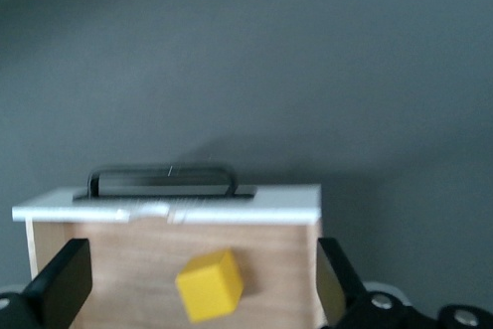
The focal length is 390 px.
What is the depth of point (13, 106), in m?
0.59
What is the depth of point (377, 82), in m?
0.47
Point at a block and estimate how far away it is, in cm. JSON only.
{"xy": [210, 283], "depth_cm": 37.6}
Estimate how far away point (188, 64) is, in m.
0.52
